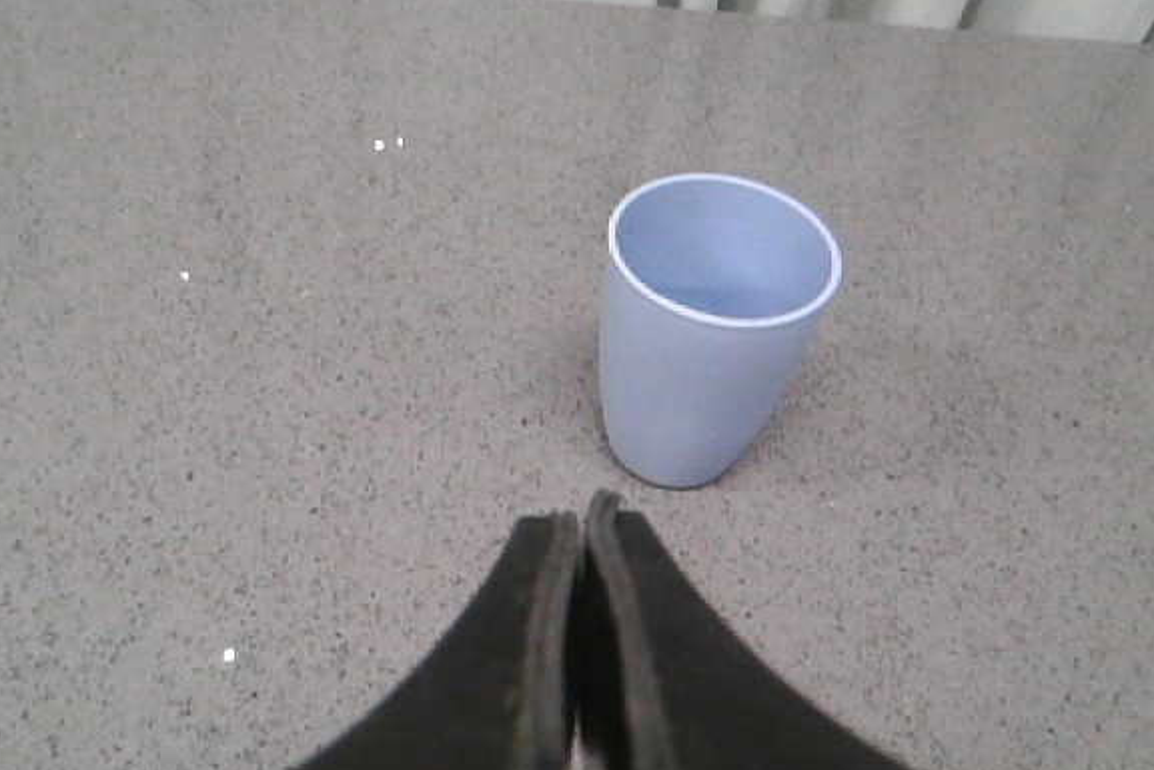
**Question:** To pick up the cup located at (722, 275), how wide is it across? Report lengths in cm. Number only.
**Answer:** 7.0

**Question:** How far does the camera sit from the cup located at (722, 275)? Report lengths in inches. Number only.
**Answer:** 15.0

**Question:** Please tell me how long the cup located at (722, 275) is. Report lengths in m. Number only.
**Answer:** 0.117

